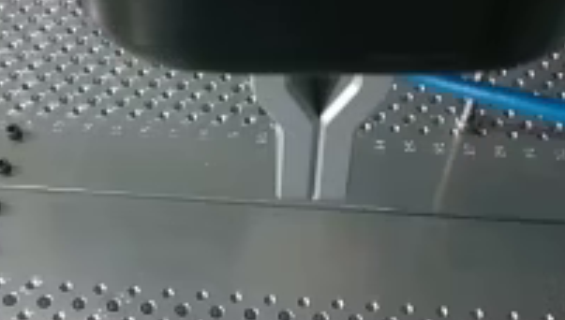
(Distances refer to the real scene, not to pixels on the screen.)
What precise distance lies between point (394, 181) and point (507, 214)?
73 mm

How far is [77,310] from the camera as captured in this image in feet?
1.606

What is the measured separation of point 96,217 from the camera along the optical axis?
1.741 ft

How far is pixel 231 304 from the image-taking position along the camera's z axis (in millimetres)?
497

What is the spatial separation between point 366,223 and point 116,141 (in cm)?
17.5

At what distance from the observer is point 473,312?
0.503 metres

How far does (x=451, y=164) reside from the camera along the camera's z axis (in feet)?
1.877

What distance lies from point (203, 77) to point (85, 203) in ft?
0.438

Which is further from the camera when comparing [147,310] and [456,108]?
[456,108]

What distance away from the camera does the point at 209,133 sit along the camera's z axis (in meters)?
0.579

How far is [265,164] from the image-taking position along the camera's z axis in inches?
22.22

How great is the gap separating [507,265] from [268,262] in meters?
0.144

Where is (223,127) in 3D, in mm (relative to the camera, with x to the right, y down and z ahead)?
(-41, -22, 583)

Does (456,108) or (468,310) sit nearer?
(468,310)

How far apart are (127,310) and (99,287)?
0.078 ft

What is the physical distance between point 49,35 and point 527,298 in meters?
0.383

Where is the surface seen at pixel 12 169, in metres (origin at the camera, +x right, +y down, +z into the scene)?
(-0.176, 0.006, 0.551)

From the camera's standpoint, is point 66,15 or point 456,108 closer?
point 456,108

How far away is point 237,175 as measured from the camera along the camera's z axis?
1.830 ft

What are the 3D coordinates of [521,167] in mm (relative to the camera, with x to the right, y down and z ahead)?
(158, 5, 574)

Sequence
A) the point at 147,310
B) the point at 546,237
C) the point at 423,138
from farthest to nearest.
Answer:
the point at 423,138, the point at 546,237, the point at 147,310

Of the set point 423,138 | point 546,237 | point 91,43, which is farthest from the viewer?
point 91,43

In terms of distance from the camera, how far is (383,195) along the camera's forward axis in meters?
0.554
